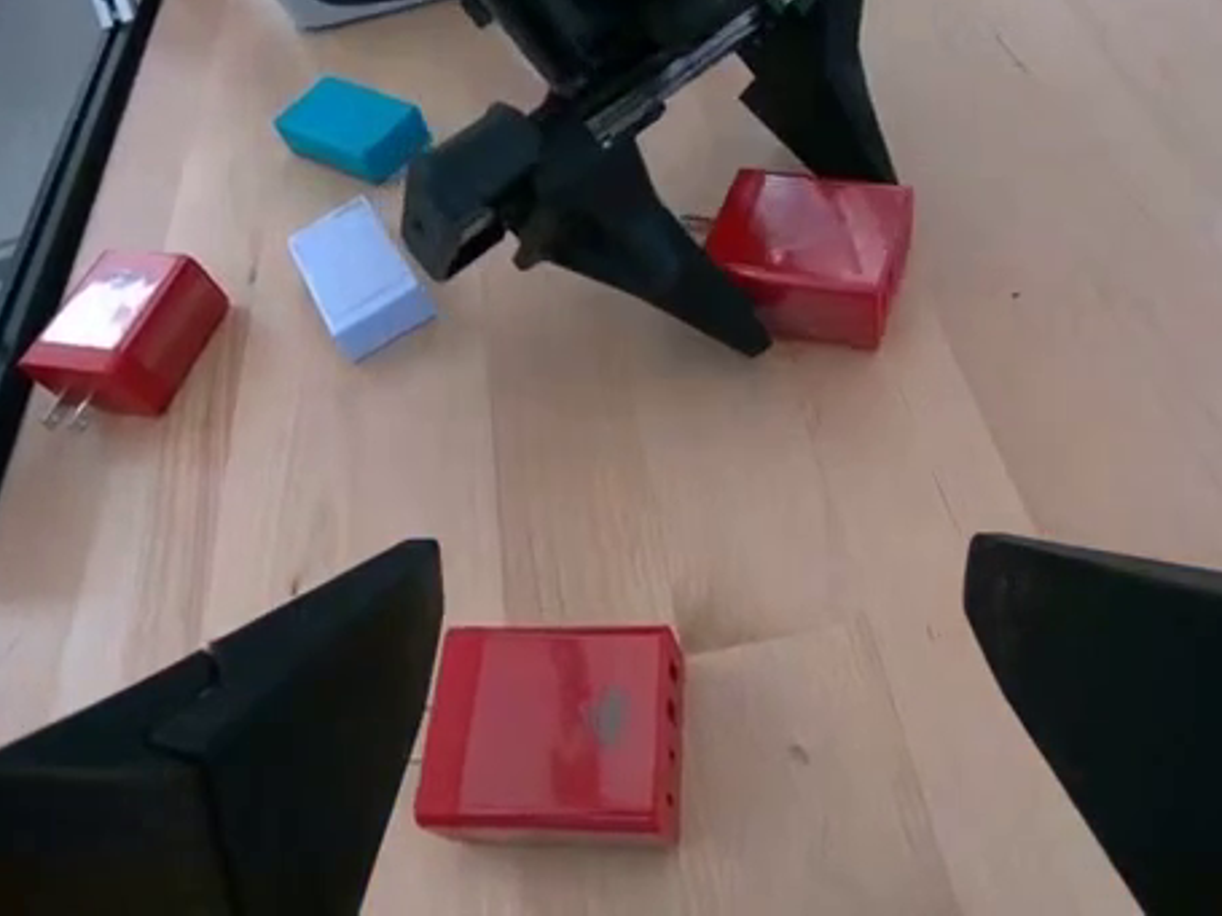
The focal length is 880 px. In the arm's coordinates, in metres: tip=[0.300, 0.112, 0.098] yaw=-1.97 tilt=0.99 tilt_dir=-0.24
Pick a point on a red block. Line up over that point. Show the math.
Red block: at (557, 740)
Spot straight below the gripper: (797, 787)
Offset right in the picture ≈ -0.050 m
Offset up in the picture ≈ 0.007 m
Picture right, in the arm's axes = (cos(yaw), sin(yaw)) = (cos(-1.97), sin(-1.97)) = (-0.389, -0.921)
Picture up, in the arm's axes = (-sin(yaw), cos(yaw)) = (0.921, -0.389)
Move = offset right · picture right + offset up · picture up = -0.050 · (-0.389, -0.921) + 0.007 · (0.921, -0.389) = (0.026, 0.043) m
Target = tip + move = (0.300, 0.112) + (0.026, 0.043) = (0.326, 0.155) m
Distance to move = √(0.026² + 0.043²) = 0.050 m
Lined up before the move (within 0.02 m)? 0.050 ≥ 0.02, so no
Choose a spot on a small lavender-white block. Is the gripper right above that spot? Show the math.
Small lavender-white block: at (371, 296)
Spot straight below the gripper: (797, 787)
Offset right in the picture ≈ -0.126 m
Offset up in the picture ≈ 0.163 m
Picture right, in the arm's axes = (cos(yaw), sin(yaw)) = (cos(-1.97), sin(-1.97)) = (-0.389, -0.921)
Picture up, in the arm's axes = (-sin(yaw), cos(yaw)) = (0.921, -0.389)
Move = offset right · picture right + offset up · picture up = -0.126 · (-0.389, -0.921) + 0.163 · (0.921, -0.389) = (0.199, 0.053) m
Target = tip + move = (0.300, 0.112) + (0.199, 0.053) = (0.499, 0.165) m
Distance to move = √(0.199² + 0.053²) = 0.206 m
Lined up (within 0.02 m)? 0.206 ≥ 0.02, so no
